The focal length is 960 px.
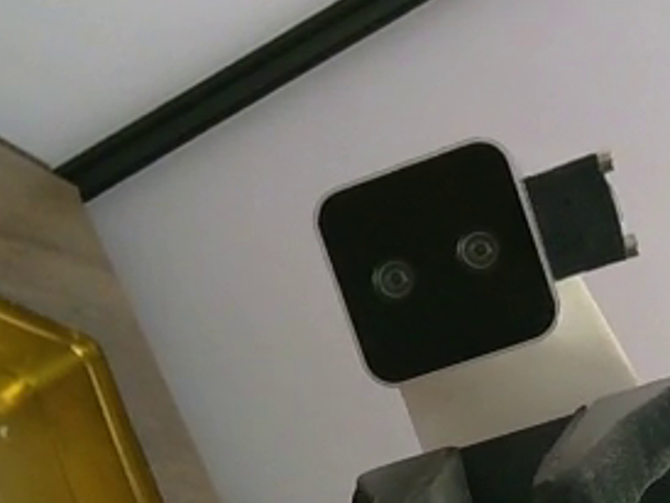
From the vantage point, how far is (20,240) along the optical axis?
72.5 cm

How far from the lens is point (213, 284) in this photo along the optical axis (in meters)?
0.883

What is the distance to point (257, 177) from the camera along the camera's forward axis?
0.900 metres

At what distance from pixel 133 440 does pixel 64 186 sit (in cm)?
34.9

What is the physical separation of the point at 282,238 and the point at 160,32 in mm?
193

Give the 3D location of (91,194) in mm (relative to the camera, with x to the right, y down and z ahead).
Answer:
(-218, -48, 930)

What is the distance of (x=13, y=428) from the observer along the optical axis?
0.569m

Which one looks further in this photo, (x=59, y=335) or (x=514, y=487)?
(x=59, y=335)

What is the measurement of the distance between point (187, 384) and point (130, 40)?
288 millimetres

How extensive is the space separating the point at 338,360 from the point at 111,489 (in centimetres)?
30.2

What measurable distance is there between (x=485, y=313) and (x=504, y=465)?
0.033m

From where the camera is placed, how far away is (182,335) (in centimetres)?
87.8

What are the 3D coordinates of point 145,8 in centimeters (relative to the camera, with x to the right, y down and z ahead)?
(-14.1, -18.3, 79.6)

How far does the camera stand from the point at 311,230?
871mm

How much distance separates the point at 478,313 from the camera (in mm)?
194

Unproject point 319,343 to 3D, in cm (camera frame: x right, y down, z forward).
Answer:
(-1.2, 8.1, 84.0)

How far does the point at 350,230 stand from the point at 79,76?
681 mm

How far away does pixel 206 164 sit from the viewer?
36.13 inches

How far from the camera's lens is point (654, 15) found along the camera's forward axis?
32.69 inches
